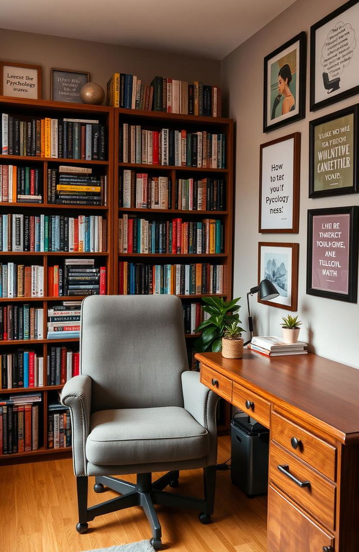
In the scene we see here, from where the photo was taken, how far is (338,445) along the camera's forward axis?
1.45 meters

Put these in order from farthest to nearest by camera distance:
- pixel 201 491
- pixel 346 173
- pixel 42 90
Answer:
pixel 42 90 > pixel 201 491 > pixel 346 173

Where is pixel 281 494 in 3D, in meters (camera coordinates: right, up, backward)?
(0.35, -0.76, -1.75)

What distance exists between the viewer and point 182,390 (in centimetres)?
269

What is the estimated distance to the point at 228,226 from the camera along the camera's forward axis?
3.41 metres

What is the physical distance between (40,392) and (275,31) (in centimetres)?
258

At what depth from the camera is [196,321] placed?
339cm

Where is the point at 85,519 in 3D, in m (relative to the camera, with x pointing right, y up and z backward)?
(-0.43, -1.12, -2.31)

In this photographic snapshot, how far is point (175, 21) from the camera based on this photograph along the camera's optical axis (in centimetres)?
296

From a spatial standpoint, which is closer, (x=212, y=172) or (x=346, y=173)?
(x=346, y=173)

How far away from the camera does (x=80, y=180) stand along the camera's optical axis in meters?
3.09

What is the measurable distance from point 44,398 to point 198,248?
1364 mm

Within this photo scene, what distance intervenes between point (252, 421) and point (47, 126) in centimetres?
214

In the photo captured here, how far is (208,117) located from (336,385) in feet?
6.65

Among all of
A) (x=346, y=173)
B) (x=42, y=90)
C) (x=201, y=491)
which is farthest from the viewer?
(x=42, y=90)

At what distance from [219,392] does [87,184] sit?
1562 millimetres

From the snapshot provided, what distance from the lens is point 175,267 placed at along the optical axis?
3.32m

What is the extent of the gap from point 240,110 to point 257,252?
0.97 meters

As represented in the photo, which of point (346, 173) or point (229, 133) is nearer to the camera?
point (346, 173)

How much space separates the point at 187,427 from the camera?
2.28m

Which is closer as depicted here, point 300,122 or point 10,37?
point 300,122

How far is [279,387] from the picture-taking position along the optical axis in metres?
1.88

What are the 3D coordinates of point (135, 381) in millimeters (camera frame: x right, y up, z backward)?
(-232, -554, -2652)
